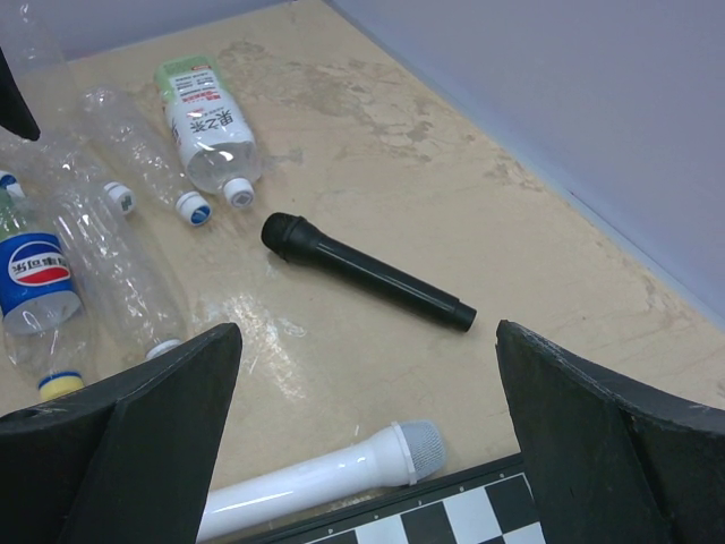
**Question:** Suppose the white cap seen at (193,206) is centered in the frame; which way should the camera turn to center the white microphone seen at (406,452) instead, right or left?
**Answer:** Right.

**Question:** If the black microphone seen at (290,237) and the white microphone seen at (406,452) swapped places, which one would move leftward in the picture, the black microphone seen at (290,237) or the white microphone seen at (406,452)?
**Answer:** The white microphone.

